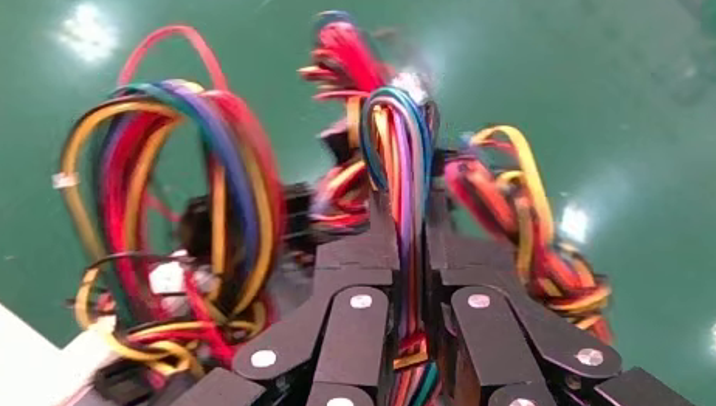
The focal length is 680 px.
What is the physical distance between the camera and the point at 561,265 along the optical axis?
9.98 inches

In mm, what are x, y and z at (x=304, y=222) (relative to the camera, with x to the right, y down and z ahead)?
(-21, 7, 261)

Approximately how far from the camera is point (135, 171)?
221 mm

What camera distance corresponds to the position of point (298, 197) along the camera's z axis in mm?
259

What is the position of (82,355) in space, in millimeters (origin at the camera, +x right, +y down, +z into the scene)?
(-116, 64, 285)

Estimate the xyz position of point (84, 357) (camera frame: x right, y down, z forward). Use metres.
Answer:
(-0.115, 0.065, 0.284)

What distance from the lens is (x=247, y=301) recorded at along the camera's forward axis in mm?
228

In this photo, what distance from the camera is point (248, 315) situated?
23.5 cm

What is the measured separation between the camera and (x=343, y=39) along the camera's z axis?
275 mm

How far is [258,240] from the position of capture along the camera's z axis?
0.22 metres

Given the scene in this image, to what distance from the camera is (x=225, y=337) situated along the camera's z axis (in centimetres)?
22.5

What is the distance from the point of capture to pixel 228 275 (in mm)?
224
